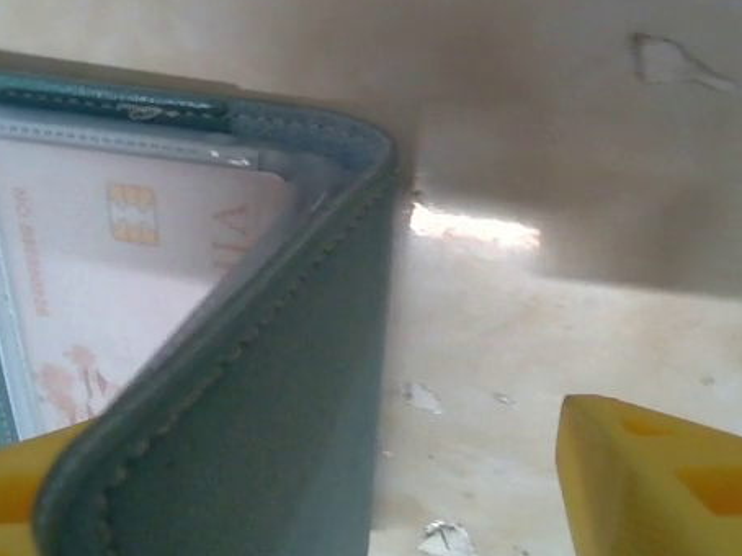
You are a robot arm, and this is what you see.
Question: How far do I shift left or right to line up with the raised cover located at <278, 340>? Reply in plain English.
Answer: Around 12 mm left.

